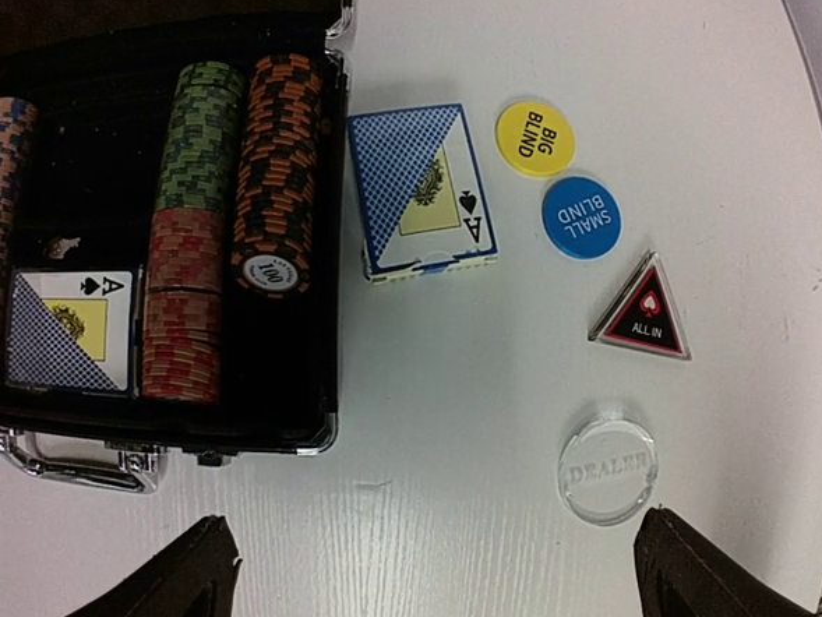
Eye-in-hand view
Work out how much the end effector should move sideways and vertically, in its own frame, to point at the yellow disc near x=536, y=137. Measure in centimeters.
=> Move 6.4 cm right and 5.7 cm up.
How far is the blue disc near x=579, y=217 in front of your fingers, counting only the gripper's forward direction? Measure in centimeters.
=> The blue disc near x=579, y=217: 20.3 cm.
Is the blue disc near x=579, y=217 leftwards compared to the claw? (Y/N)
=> N.
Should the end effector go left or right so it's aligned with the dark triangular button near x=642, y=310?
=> The answer is right.
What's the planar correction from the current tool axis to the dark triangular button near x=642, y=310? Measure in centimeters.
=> Go 12.4 cm right and 3.3 cm down.
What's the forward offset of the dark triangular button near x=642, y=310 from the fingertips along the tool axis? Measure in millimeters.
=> Around 174 mm to go.
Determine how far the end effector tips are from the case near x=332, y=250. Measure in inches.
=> 6.2 in, roughly.
